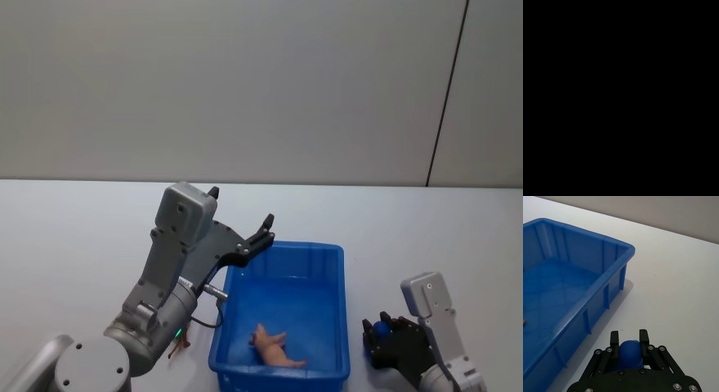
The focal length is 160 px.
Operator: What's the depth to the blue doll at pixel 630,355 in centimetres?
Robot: Around 15.1 centimetres
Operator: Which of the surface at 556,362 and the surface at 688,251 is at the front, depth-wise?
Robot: The surface at 556,362
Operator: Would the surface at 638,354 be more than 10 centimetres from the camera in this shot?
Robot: Yep
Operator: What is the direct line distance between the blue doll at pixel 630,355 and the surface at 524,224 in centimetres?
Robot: Around 25.3 centimetres
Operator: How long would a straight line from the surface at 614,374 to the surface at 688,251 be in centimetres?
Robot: Around 35.6 centimetres
